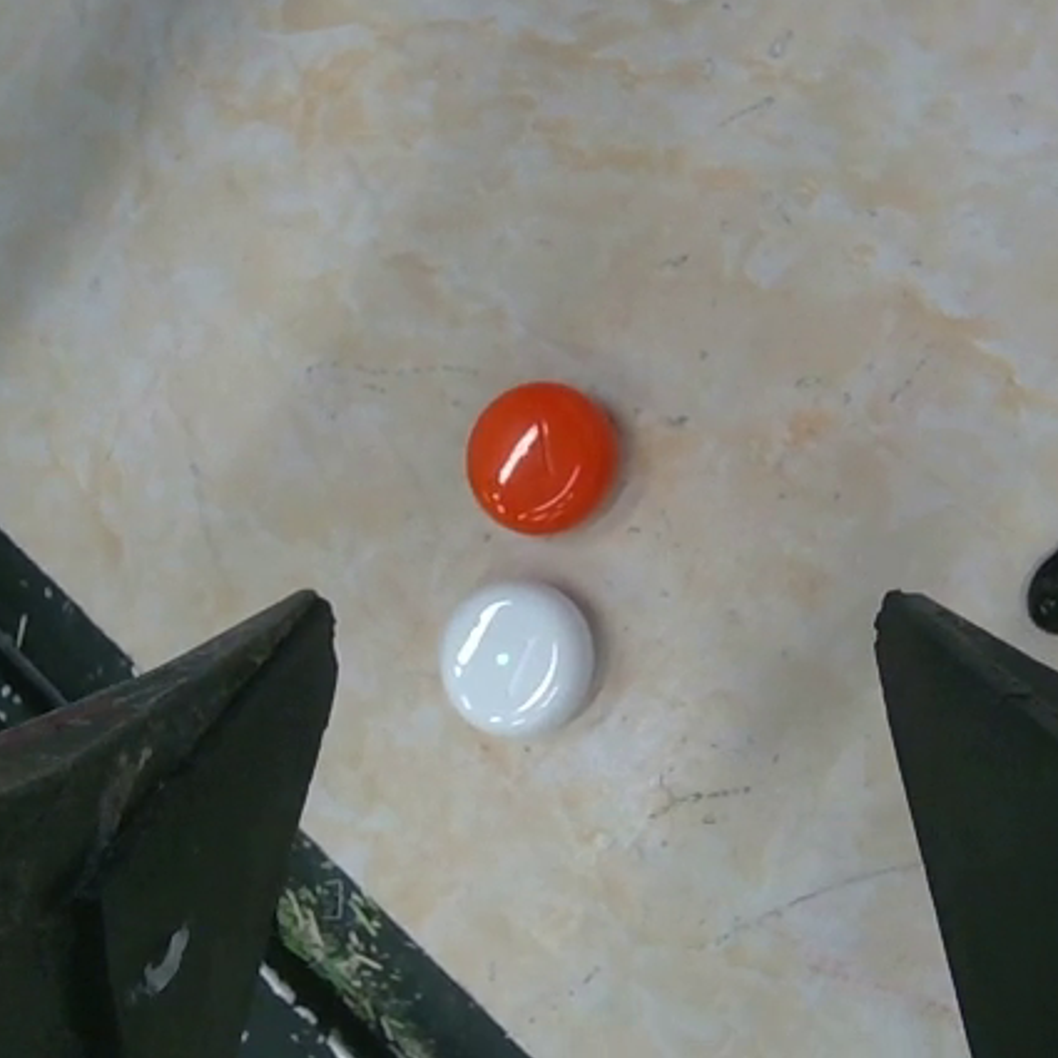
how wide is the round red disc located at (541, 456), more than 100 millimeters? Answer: nope
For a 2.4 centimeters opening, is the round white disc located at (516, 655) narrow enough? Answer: nope
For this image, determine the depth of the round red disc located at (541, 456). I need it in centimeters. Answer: The camera is 30.2 centimeters from the round red disc located at (541, 456).
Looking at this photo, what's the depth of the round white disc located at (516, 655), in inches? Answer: 11.7 inches, roughly.
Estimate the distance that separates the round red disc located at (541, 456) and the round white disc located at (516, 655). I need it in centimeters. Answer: 6.1 centimeters or so.
